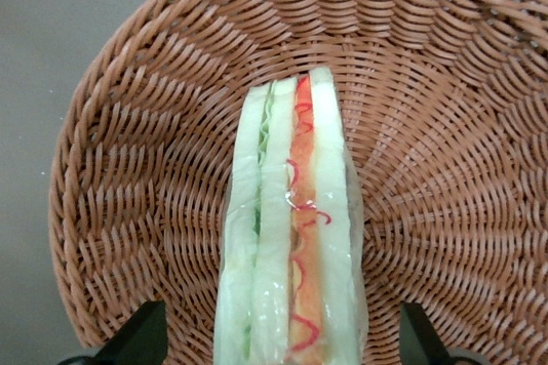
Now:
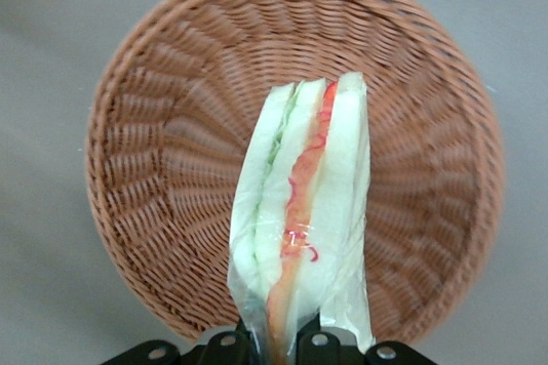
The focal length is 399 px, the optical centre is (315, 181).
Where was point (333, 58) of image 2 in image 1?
[405, 73]
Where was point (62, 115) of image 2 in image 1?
[22, 126]
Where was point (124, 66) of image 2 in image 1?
[119, 62]
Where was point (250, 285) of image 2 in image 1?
moved
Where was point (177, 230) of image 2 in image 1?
[172, 289]
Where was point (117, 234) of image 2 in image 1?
[88, 299]
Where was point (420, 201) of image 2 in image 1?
[506, 266]
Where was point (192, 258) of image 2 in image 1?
[190, 329]
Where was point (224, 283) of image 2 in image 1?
hidden
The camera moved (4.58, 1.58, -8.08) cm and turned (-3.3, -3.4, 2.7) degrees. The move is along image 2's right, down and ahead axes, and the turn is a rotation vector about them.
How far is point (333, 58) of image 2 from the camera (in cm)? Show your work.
In image 1: (405, 73)
Lens distortion: small
With the camera's turn undone = (405, 73) rotated by (3.3, 3.4, -2.7) degrees = (426, 41)
Shift in x = 426 - 333 = 93 px
Pixels from centre = 426 - 315 = 111 px
Depth = (focal length × move right - pixels from centre × move ahead) / shift = (399 × 4.58 - 111 × (-8.08)) / 93 = (1827.42 - (-896.88)) / 93 = 2724.3 / 93 = 29.3 cm
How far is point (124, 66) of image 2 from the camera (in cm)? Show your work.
In image 1: (119, 62)
Lens distortion: small
With the camera's turn undone = (119, 62) rotated by (3.3, 3.4, -2.7) degrees = (139, 49)
Shift in y = 49 - 66 = -17 px
Pixels from centre = 49 - 181 = -132 px
Depth = (focal length × move down - pixels from centre × move ahead) / shift = (399 × 1.58 - (-132) × (-8.08)) / (-17) = (630.42 - 1066.56) / (-17) = -436.14 / (-17) = 25.7 cm
